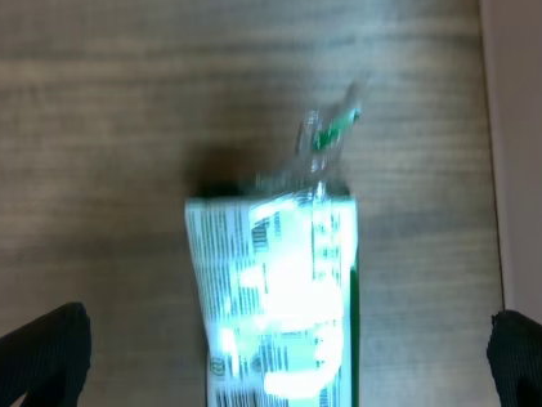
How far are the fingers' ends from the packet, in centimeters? 4.5
